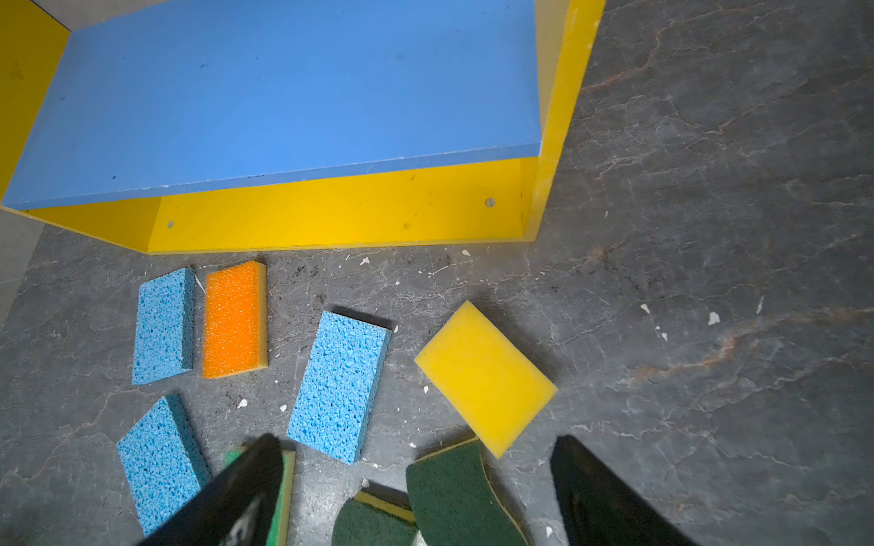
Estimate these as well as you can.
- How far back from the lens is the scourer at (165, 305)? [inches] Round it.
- 15 in
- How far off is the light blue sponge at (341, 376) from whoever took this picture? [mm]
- 301 mm
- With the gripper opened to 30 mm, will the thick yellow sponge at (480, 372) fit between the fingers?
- no
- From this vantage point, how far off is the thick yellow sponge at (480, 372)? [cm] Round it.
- 25 cm
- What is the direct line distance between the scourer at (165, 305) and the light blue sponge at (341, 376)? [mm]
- 260 mm
